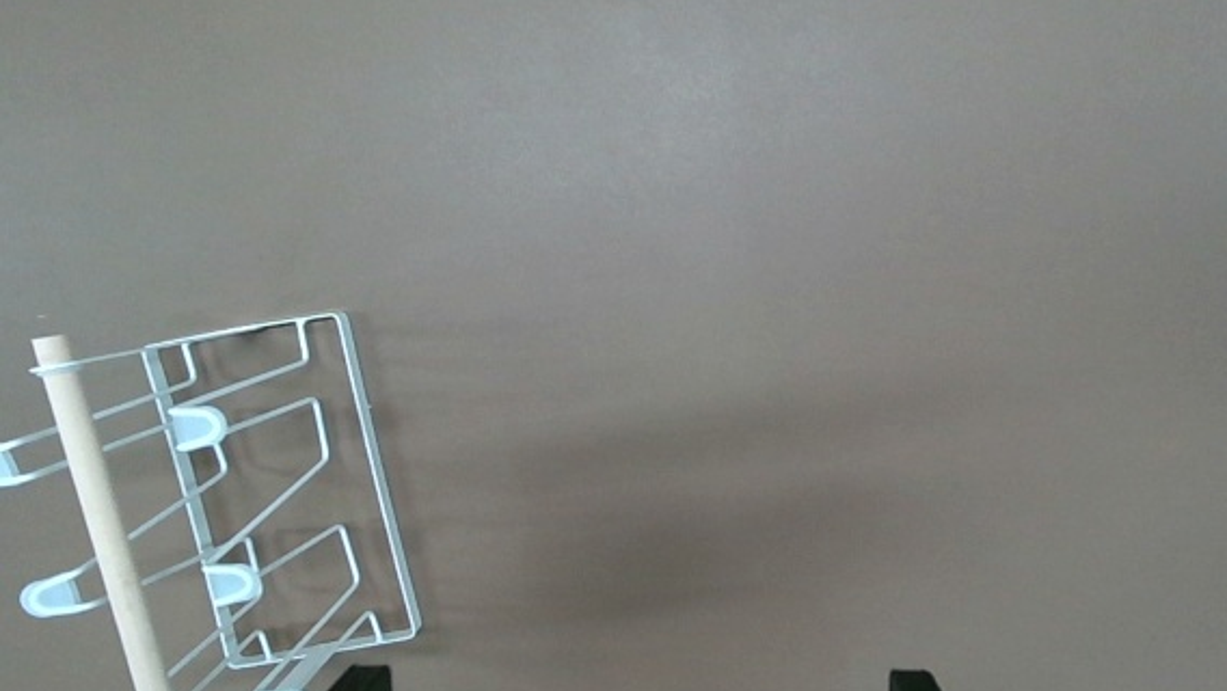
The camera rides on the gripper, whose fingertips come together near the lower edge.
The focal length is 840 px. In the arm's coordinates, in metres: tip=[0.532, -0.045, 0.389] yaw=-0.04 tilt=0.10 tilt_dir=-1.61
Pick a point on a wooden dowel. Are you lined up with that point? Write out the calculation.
Wooden dowel: at (74, 422)
Going straight down, the gripper lands at: (682, 351)
Error right in the picture ≈ -0.267 m
Error up in the picture ≈ 0.004 m
Picture right, in the arm's axes = (cos(yaw), sin(yaw)) = (cos(-0.04), sin(-0.04)) = (0.999, -0.040)
Picture up, in the arm's axes = (-sin(yaw), cos(yaw)) = (0.040, 0.999)
Move = error right × picture right + error up × picture up = -0.267 × (0.999, -0.040) + 0.004 × (0.040, 0.999) = (-0.267, 0.015) m
New position = tip + move = (0.532, -0.045) + (-0.267, 0.015) = (0.265, -0.030) m
Length of the move = √((-0.267)² + 0.015²) = 0.267 m
Lined up (within 0.02 m)? 0.267 ≥ 0.02, so no
